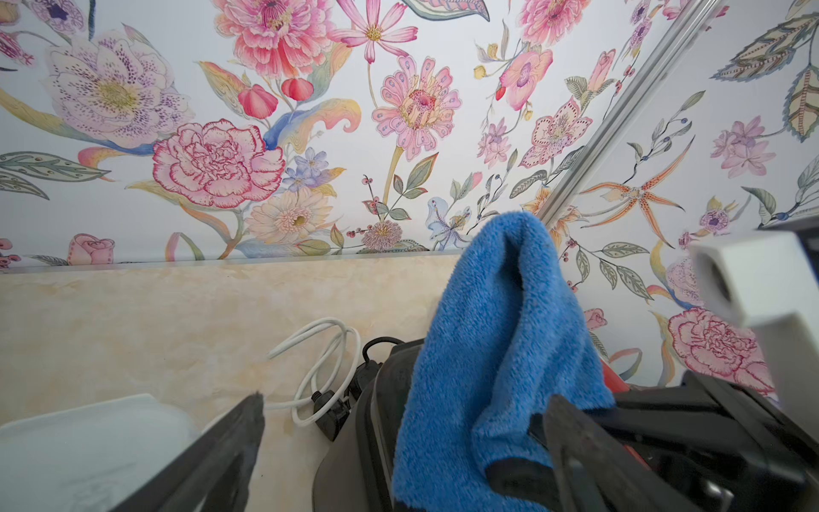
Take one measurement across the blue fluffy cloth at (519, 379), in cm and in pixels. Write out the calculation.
True span ~ 8.1 cm
Edge pixels: (426, 342), (589, 408)
Apparent span = sqrt((589 - 426)**2 + (408 - 342)**2) = 176 px
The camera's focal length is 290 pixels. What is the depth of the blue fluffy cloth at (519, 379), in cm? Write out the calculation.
Distance from the camera = focal length * true span / apparent span = 290 * 8.1 / 176 = 13.3 cm
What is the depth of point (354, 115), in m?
0.43
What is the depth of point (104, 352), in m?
0.33
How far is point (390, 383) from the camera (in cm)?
18.0
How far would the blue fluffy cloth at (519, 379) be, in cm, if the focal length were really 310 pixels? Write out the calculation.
Distance from the camera = focal length * true span / apparent span = 310 * 8.1 / 176 = 14.3 cm
